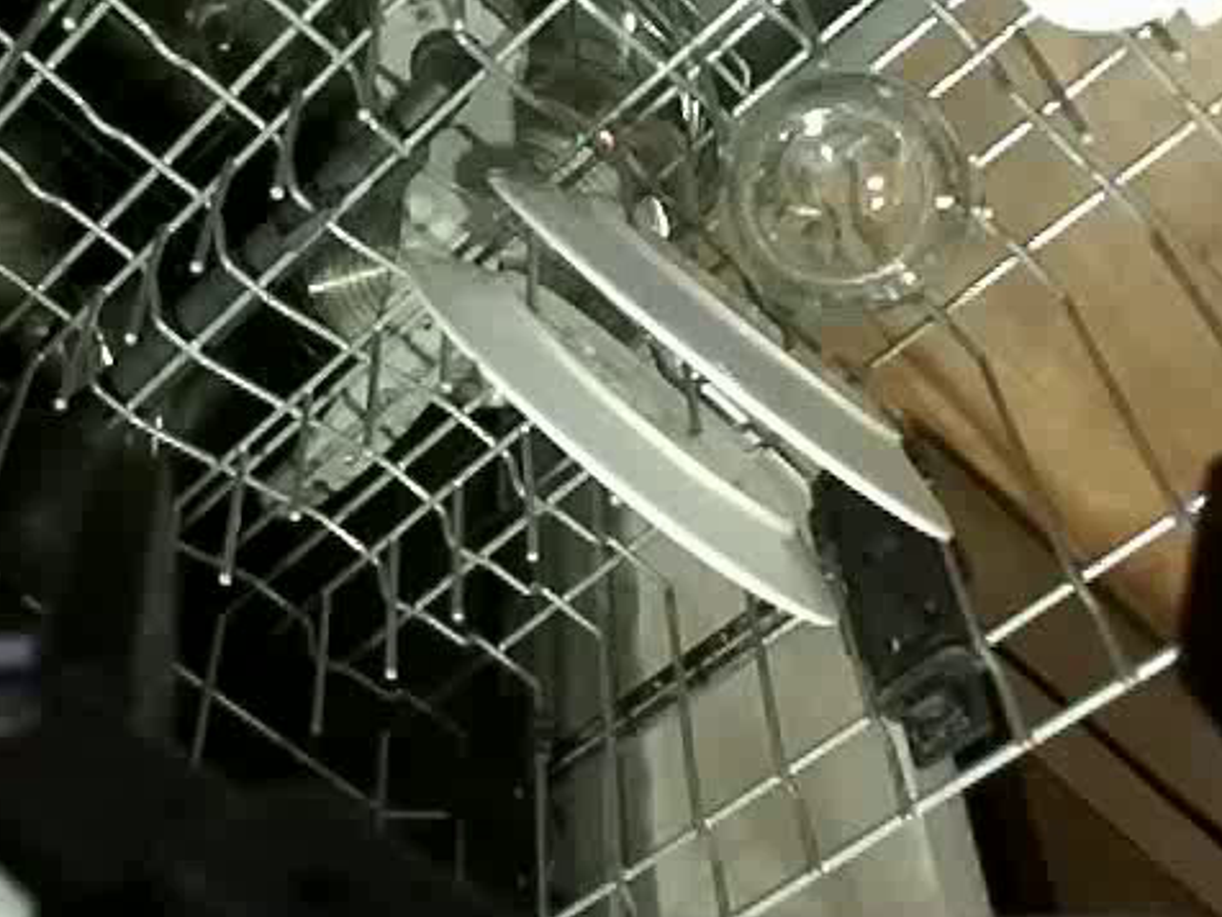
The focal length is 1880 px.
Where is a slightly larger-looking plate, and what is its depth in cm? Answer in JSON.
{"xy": [689, 471], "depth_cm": 61.1}
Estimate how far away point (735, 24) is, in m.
0.665
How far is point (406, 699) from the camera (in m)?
0.886
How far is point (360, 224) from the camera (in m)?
0.724
